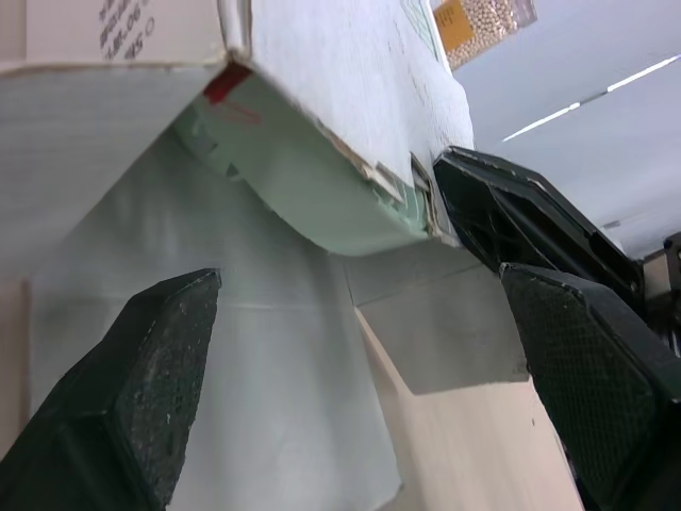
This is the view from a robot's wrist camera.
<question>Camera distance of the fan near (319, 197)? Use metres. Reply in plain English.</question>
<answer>Along the camera's viewing axis, the fan near (319, 197) is 0.096 metres out.</answer>
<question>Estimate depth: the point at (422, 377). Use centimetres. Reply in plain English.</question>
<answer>The point at (422, 377) sits 22.9 centimetres from the camera.</answer>
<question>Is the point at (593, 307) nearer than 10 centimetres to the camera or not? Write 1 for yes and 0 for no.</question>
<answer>1</answer>
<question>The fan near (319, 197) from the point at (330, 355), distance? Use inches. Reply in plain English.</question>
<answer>The direct distance between the fan near (319, 197) and the point at (330, 355) works out to 4.5 inches.</answer>
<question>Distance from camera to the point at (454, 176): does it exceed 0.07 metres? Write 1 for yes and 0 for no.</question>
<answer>1</answer>
